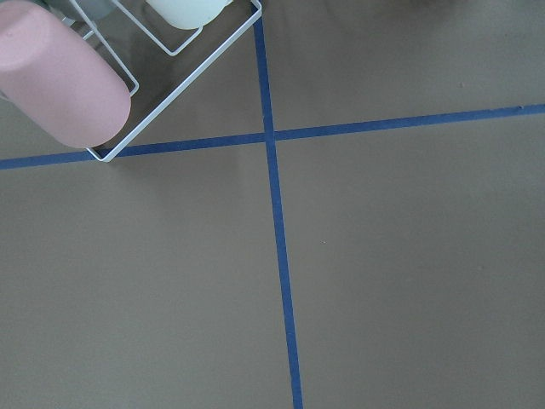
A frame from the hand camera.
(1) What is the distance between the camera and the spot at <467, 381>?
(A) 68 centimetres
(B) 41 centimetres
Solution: (B)
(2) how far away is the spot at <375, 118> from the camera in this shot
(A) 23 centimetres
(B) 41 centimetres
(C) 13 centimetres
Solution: (B)
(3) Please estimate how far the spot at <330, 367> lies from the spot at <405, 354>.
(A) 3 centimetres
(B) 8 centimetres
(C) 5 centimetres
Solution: (B)
